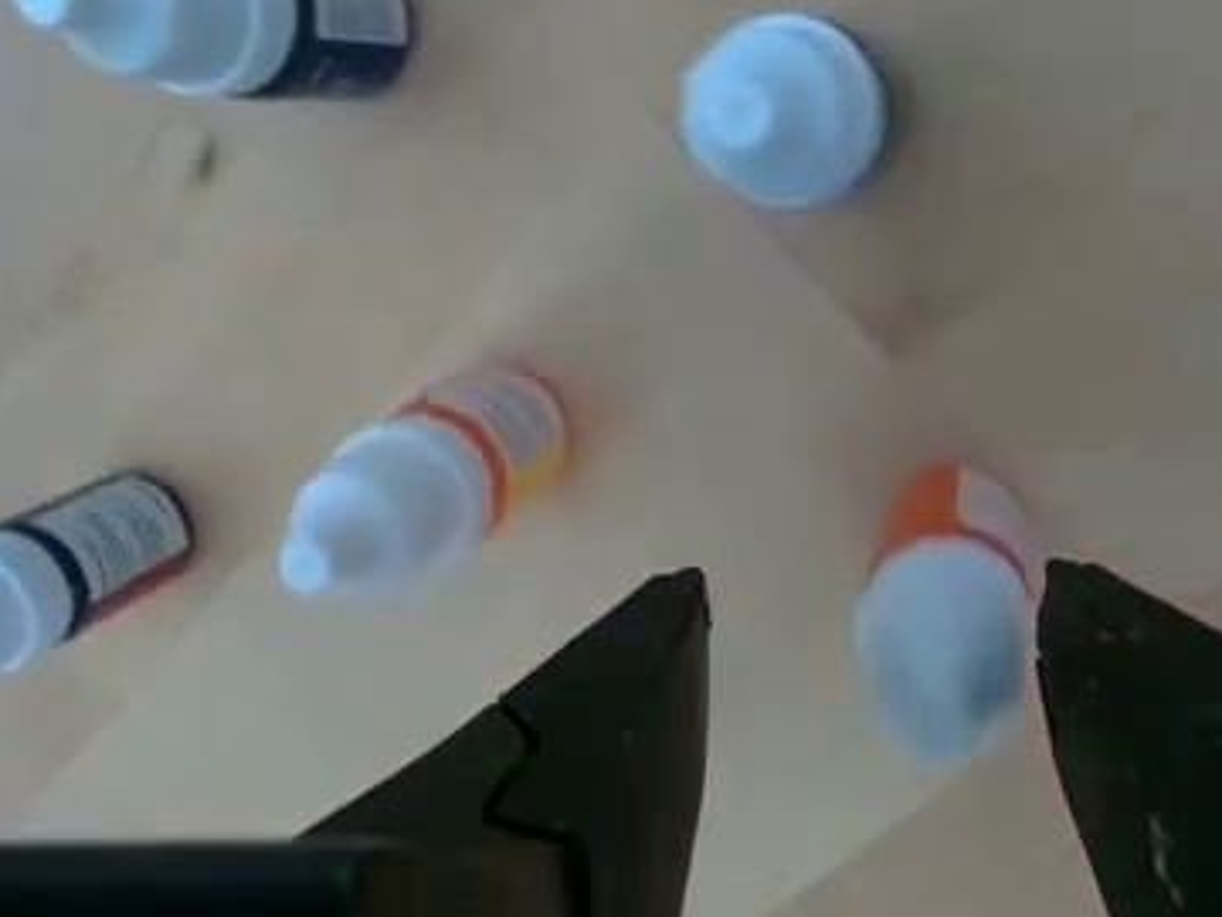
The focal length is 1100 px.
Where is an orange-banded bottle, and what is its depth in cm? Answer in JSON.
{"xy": [948, 606], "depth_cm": 11.0}
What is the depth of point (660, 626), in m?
0.089
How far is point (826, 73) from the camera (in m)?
0.096
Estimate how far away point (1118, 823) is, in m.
0.087
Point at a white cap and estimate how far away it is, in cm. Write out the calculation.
Position in the image: (782, 110)
Endpoints: (785, 15), (785, 208)
Apparent span = 208 − 15 = 193 px
True span ≈ 1.7 cm
Depth = focal length × true span / apparent span = 1100 × 1.7 / 193 = 9.7 cm
